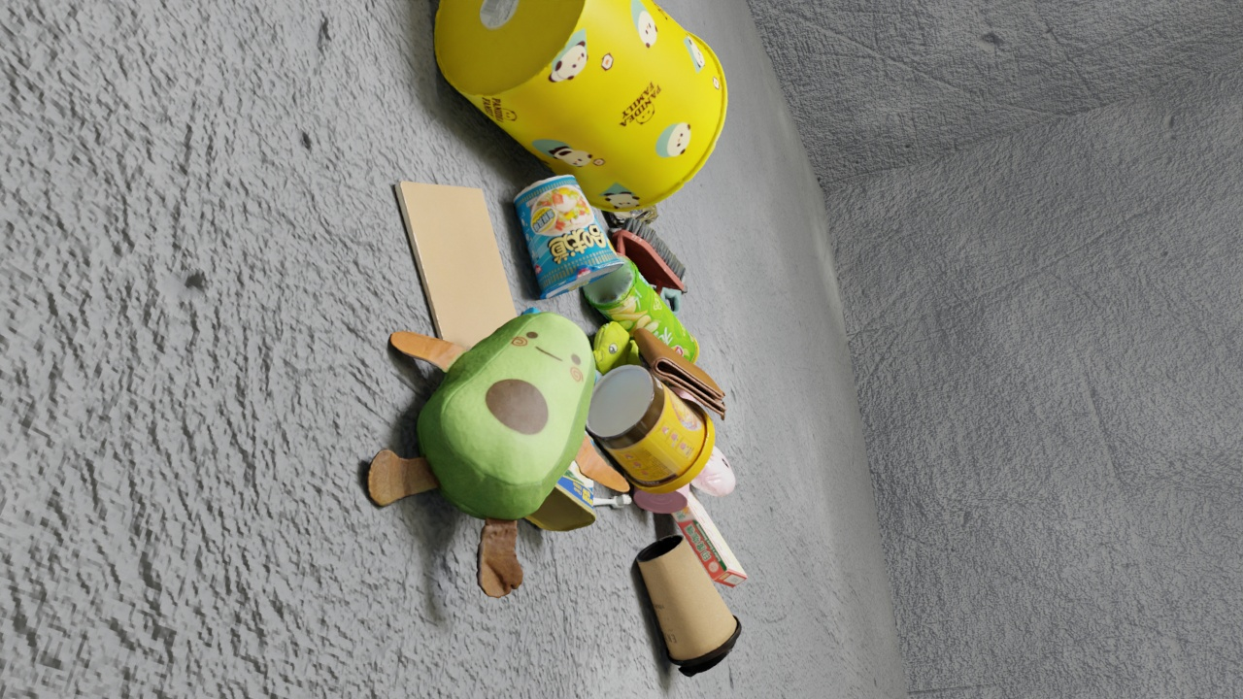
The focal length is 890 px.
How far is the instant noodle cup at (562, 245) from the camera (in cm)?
94.4
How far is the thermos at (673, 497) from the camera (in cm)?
110.4
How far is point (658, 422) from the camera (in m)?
0.940
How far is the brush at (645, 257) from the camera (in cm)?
122.1
